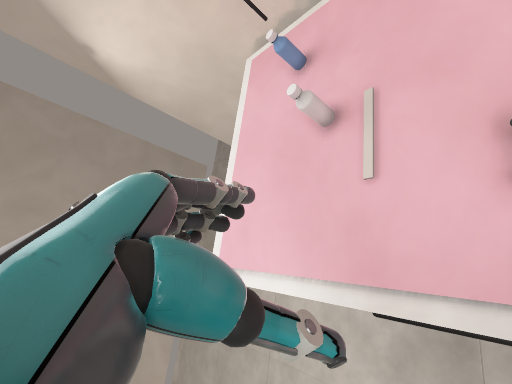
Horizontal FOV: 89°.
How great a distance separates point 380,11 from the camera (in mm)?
589

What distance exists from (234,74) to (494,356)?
1.615 meters

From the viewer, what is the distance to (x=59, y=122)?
95.79 inches

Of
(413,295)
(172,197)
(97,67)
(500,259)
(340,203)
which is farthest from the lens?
(97,67)

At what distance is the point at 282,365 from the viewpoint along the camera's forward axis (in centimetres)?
177.1

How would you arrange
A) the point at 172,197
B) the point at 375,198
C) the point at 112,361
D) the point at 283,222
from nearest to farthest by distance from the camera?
the point at 112,361, the point at 172,197, the point at 375,198, the point at 283,222

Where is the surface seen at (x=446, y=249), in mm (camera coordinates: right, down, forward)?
(270, 82, 371)

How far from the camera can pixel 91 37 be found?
1.097 meters

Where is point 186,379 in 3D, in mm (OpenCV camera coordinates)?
(-660, 1781, 2488)

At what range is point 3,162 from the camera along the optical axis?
214.2cm

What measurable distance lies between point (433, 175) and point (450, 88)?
0.151m

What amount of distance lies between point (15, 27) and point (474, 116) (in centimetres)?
161.9

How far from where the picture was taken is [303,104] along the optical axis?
0.547 meters

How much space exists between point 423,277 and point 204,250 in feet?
1.390

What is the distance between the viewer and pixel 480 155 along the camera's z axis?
1.227ft

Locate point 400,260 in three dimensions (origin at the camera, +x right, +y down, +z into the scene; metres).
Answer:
(0.227, 0.108, 0.411)

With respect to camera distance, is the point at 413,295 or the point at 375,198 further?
the point at 375,198

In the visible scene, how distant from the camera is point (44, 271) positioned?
0.140 feet

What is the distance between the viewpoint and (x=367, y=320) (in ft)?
4.784

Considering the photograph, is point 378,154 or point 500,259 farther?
point 378,154

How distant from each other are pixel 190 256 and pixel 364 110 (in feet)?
1.846

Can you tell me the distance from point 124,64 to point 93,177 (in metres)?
1.709
